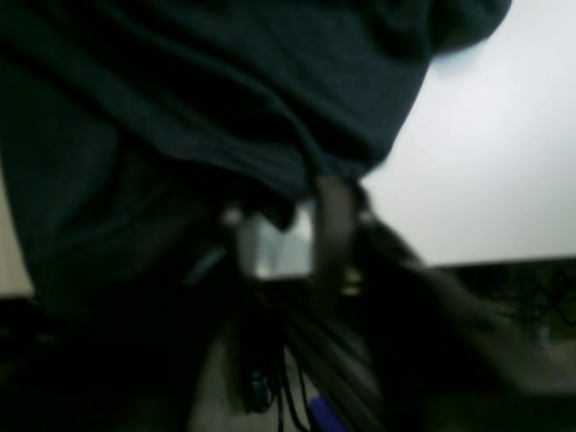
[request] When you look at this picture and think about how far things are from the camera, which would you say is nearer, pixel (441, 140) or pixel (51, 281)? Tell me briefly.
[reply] Between pixel (51, 281) and pixel (441, 140), the nearer to the camera turns out to be pixel (51, 281).
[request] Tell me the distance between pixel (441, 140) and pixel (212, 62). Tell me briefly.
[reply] distance from pixel (441, 140) to pixel (212, 62) is roughly 105 mm
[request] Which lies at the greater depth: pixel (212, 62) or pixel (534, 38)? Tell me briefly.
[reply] Seen from the camera, of pixel (212, 62) and pixel (534, 38) the further one is pixel (534, 38).
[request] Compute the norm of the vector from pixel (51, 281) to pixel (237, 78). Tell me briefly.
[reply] The distance from pixel (51, 281) to pixel (237, 78) is 88 mm.
